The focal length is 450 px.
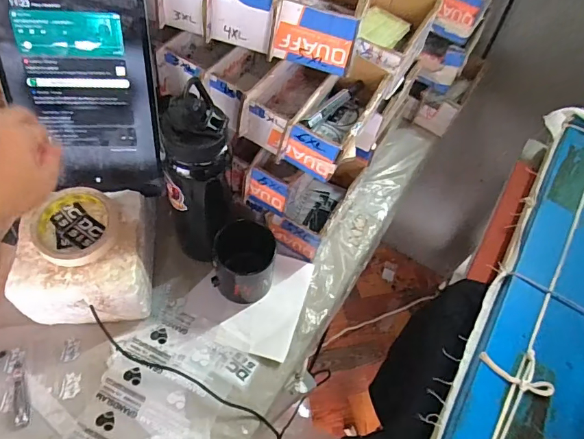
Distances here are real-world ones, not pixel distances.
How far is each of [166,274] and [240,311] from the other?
0.120m

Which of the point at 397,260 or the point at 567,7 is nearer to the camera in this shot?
the point at 567,7

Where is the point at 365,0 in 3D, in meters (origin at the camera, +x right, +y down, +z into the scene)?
(0.081, -0.241, 0.492)

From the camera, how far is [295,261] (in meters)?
0.664

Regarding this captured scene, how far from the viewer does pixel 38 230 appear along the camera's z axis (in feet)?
1.685

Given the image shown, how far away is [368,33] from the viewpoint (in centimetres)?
66.6

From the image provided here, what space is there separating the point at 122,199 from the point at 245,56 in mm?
241

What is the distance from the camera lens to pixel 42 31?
1.538 ft

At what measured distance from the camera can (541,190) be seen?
56.2cm

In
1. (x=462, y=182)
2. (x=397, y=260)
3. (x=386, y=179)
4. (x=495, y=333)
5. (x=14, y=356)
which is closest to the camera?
(x=495, y=333)

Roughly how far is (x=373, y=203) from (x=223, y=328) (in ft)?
1.038

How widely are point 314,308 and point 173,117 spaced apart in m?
0.332

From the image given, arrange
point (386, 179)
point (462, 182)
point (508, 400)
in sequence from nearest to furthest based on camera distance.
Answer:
point (508, 400) < point (386, 179) < point (462, 182)

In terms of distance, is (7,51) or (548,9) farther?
(548,9)

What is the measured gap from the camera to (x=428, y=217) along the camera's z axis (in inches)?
55.07

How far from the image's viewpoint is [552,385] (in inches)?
16.54

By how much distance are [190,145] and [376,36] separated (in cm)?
36.3

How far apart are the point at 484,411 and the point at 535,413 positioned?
49 mm

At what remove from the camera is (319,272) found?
0.661m

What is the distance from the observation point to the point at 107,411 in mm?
541

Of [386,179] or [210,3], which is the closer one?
[210,3]

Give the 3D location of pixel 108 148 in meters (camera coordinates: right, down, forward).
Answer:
(-0.223, -0.086, 0.544)

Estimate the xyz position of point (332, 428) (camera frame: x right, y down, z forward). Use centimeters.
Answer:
(11.0, 57.2, 122.3)
